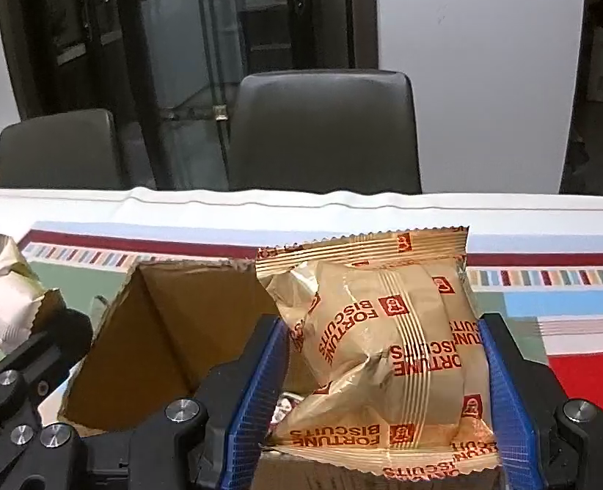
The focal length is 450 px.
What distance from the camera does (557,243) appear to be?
1.665ft

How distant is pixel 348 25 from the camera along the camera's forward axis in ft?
4.047

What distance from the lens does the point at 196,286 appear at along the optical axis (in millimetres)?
326

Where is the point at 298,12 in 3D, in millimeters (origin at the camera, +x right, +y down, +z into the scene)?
(-28, -712, 1269)

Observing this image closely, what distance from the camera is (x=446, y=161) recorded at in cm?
134.8

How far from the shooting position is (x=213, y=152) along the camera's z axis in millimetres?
1710

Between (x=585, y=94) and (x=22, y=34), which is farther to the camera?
(x=585, y=94)

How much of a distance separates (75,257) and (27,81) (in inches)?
60.75

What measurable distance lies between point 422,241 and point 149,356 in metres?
0.262

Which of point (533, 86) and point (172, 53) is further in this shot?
point (172, 53)

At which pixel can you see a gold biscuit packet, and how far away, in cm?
(394, 342), 10.3 cm

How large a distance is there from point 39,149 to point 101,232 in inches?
14.87

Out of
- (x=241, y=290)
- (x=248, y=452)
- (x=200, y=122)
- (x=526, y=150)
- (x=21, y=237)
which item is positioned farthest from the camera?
(x=200, y=122)

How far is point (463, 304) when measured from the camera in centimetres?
11.4

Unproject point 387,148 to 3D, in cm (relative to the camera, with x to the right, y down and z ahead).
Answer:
(16.2, -18.3, 83.6)

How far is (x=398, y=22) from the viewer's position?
113.2 centimetres

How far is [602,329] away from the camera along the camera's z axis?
15.09 inches
